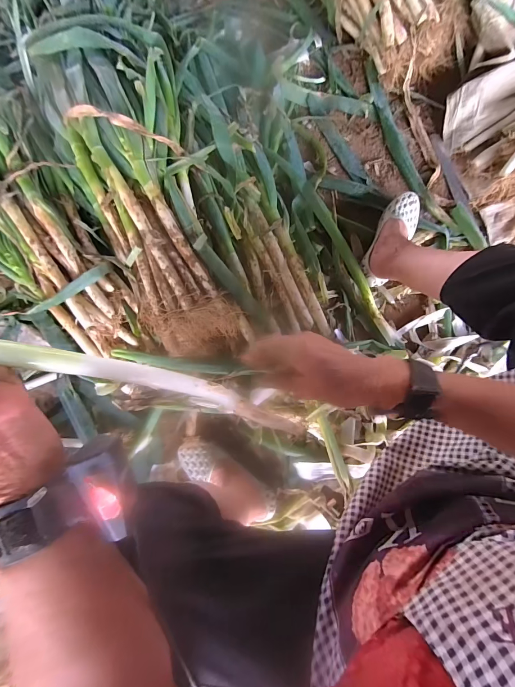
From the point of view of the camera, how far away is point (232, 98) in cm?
84.3

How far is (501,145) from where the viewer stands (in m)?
0.758

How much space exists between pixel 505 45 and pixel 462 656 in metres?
1.138

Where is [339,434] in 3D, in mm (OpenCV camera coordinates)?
(175, 193, 668)

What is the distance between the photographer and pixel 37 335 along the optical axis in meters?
0.826

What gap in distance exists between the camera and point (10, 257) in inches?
30.55

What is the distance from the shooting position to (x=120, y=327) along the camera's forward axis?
72.0cm

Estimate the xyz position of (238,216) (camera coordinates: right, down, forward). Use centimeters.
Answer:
(-4.5, -30.3, 75.0)

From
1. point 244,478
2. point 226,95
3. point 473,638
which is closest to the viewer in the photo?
point 473,638

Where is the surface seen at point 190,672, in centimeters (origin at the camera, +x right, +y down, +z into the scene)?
(-5.5, 26.7, 25.6)

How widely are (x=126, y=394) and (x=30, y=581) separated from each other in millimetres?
575

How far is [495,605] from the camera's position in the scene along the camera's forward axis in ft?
0.649

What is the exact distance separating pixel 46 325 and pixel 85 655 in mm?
794

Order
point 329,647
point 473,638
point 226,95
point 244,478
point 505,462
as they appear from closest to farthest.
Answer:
point 473,638 < point 329,647 < point 505,462 < point 244,478 < point 226,95

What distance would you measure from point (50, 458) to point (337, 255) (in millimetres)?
698

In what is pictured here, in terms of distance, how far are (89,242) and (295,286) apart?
1.639 feet

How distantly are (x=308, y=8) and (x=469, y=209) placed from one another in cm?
74.5

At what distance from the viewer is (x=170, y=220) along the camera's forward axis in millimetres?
676

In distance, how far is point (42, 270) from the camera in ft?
2.424

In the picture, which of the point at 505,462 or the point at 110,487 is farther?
the point at 505,462

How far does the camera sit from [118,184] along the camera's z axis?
67.7 centimetres

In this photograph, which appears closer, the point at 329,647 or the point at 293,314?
the point at 329,647
